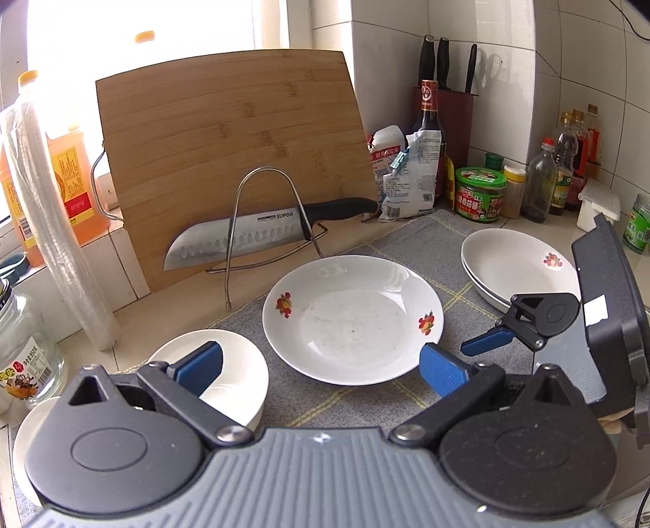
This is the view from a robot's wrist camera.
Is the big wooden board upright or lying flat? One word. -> Upright
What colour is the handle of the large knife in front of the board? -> The knife's handle is black.
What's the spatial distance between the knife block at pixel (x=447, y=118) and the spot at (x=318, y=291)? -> 43.4 cm
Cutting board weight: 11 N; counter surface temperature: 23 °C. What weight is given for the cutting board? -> The cutting board's weight is given as 11 N.
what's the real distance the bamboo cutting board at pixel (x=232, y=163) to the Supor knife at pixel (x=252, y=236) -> 9.1 cm
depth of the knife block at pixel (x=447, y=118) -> 49.9 cm
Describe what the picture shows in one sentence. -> A gripper with black and blue parts is over a tiled kitchen counter with white floral dishes on a grey cloth, a knife in front of a wooden board, and bottles and jars along the wall.
